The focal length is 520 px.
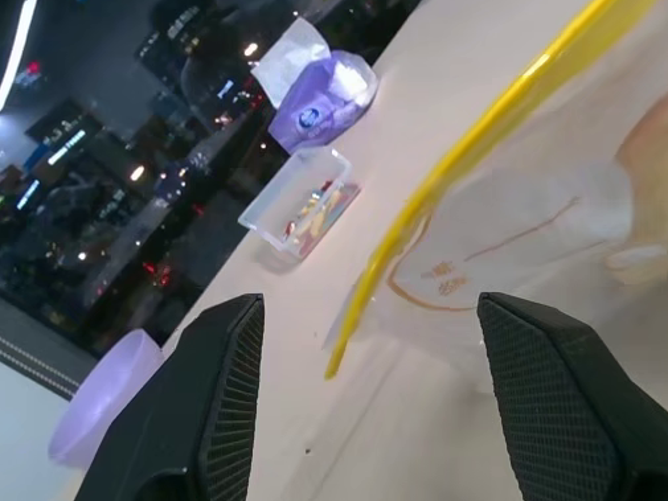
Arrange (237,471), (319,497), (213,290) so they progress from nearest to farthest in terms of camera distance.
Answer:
(237,471) → (319,497) → (213,290)

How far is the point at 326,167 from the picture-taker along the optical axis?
453mm

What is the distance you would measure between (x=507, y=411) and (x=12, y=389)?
80.0cm

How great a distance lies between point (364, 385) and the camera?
0.856ft

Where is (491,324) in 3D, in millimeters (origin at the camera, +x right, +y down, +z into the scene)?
(30, 14, 101)

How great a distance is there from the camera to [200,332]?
0.08m

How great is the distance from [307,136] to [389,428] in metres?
0.50

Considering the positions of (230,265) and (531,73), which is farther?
(230,265)

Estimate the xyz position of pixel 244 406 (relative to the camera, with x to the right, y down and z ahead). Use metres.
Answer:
(-0.013, 0.023, 0.076)

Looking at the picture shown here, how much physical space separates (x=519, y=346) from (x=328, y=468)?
175 millimetres

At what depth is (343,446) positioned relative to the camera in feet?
0.79

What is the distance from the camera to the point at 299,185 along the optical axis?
457mm

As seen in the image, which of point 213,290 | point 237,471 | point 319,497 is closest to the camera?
point 237,471

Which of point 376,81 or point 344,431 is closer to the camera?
point 344,431

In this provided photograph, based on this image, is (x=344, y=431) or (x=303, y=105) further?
(x=303, y=105)

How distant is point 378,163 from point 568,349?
424 mm

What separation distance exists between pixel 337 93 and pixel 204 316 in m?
0.58

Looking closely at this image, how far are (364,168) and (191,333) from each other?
440mm

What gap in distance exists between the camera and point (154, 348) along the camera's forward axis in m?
0.40

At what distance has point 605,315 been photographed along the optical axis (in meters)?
0.18

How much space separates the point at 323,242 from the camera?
452 mm

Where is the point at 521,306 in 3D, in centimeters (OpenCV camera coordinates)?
(3.3, 1.0, 9.2)

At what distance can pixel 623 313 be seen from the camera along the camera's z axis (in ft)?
0.56
